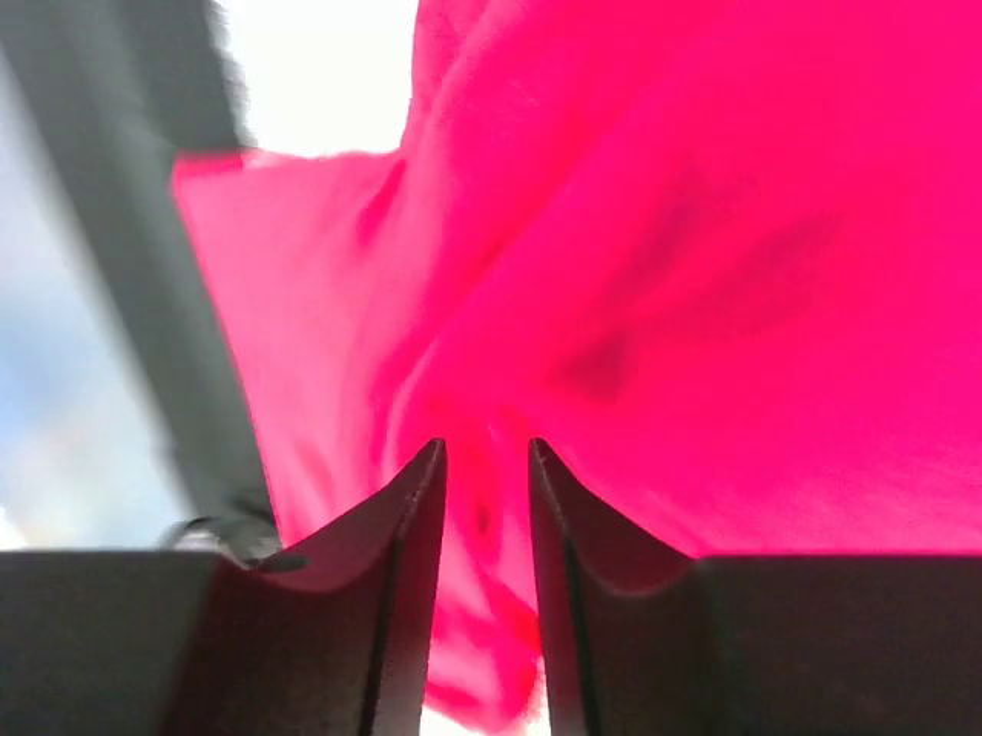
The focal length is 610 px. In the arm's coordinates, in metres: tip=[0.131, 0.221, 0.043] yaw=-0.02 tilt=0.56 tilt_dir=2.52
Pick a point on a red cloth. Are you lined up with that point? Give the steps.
Red cloth: pixel (663, 238)
Spot straight below the gripper: (513, 418)
Gap right in the image: about 0.030 m
Gap up in the image: about 0.052 m
Image right, in the arm's axes = (cos(yaw), sin(yaw)) = (cos(-0.02), sin(-0.02)) = (1.000, -0.020)
Image up, in the arm's axes = (-sin(yaw), cos(yaw)) = (0.020, 1.000)
Move = gap right * image right + gap up * image up = 0.030 * (1.000, -0.020) + 0.052 * (0.020, 1.000) = (0.031, 0.051) m
New position = tip + move = (0.131, 0.221) + (0.031, 0.051) = (0.162, 0.272) m
Length of the move = sqrt(0.031^2 + 0.051^2) = 0.060 m
Lined up (within 0.02 m)? 0.060 >= 0.02, so no
